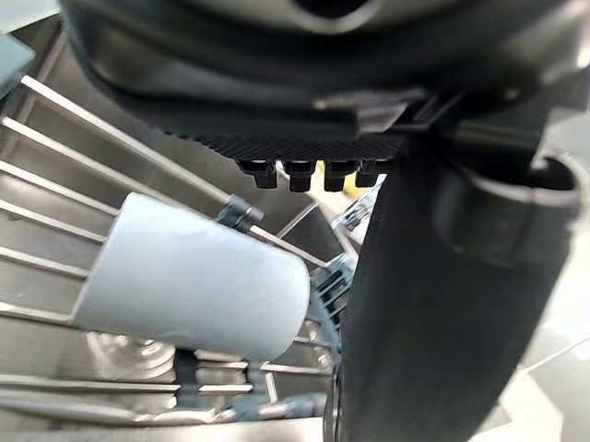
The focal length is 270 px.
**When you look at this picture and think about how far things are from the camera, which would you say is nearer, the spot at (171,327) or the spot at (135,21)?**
spot at (135,21)

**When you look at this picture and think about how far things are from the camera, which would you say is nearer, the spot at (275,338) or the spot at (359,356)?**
spot at (359,356)

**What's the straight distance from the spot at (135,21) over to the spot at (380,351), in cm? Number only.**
7.3

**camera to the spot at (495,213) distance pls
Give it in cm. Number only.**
4.3

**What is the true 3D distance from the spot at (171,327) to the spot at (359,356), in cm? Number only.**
11.1

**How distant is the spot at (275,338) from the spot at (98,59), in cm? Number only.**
15.3

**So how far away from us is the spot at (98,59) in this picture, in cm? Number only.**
4.4

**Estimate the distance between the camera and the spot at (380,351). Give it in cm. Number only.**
6.1

